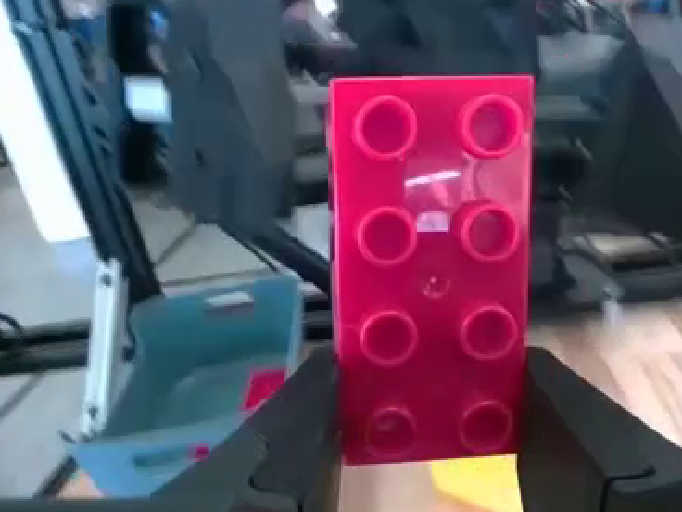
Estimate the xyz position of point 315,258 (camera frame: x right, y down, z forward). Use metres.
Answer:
(-0.022, 0.003, 0.528)

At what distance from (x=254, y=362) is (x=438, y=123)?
17.67 inches

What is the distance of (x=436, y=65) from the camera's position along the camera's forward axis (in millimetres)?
177

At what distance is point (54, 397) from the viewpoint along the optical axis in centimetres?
238.8

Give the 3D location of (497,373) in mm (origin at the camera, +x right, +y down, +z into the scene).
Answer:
(25, 19, 95)

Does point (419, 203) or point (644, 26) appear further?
point (644, 26)

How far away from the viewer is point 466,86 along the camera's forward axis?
90 millimetres

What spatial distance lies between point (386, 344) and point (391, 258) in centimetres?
1.4

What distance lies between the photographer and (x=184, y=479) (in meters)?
0.062

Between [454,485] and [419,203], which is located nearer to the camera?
[419,203]

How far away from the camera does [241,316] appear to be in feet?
1.692

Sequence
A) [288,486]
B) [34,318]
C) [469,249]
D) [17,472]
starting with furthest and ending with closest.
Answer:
[34,318] → [17,472] → [469,249] → [288,486]

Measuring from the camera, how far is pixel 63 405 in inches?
91.53

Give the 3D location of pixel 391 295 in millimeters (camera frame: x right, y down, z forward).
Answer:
(8, 6, 94)

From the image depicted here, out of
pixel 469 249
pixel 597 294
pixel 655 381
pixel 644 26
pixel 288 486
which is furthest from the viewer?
pixel 597 294

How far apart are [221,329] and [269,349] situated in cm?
4.5

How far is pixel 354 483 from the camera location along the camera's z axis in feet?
1.216

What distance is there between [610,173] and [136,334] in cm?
42.2

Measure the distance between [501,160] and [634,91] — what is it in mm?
77

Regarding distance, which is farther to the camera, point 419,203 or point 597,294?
point 597,294

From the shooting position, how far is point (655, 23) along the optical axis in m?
0.155

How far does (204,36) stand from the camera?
151 mm

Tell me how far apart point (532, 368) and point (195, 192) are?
10.8 centimetres
